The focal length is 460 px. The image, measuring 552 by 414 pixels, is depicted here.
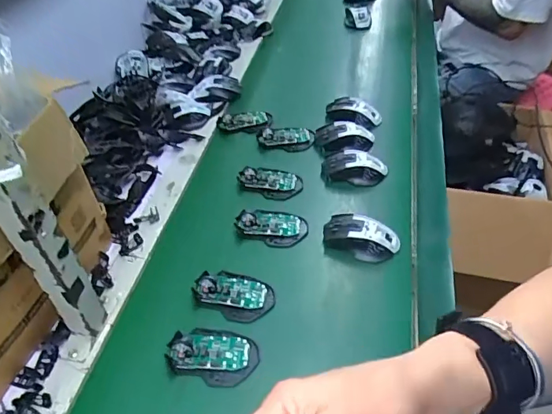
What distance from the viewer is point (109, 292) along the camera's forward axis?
0.668 metres

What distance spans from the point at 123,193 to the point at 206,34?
62.3cm

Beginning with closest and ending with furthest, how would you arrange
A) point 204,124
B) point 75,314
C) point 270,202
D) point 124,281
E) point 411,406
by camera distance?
point 411,406
point 75,314
point 124,281
point 270,202
point 204,124

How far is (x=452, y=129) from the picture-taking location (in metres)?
1.035

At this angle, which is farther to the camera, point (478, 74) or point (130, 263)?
point (478, 74)

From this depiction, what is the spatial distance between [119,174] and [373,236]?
47.9 centimetres

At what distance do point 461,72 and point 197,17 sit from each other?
2.446ft

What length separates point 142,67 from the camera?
1.118 metres

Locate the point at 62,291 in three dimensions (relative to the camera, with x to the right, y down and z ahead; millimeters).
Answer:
(-254, 101, 547)

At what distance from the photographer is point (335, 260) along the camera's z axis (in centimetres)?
70.9

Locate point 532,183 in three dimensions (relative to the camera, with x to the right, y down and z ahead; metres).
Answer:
(0.570, -0.053, 1.021)

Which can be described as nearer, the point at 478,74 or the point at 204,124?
the point at 204,124

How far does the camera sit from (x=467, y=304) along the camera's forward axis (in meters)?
0.950

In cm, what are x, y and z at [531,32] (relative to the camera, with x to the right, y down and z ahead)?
(72.3, -49.4, 129.9)

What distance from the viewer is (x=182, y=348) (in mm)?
578

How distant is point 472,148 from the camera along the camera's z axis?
1083mm

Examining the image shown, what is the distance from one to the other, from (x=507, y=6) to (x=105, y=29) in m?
0.987

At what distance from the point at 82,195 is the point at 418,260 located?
1.634 feet

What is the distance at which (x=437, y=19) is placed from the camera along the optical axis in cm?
136.5

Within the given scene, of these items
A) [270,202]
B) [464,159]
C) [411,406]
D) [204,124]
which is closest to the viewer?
[411,406]

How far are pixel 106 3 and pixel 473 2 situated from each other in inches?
36.23

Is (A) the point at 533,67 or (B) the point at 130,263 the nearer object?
(B) the point at 130,263

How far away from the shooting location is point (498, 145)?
44.06 inches
